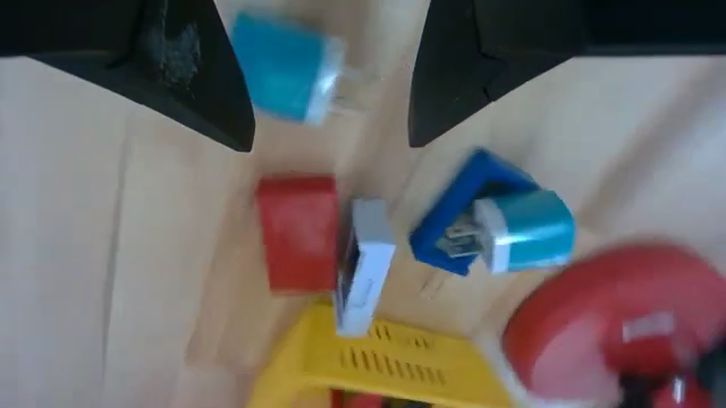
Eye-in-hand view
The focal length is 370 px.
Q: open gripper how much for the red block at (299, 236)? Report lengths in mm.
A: It's about 34 millimetres across.
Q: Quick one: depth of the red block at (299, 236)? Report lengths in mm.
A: The red block at (299, 236) sits about 173 millimetres away.
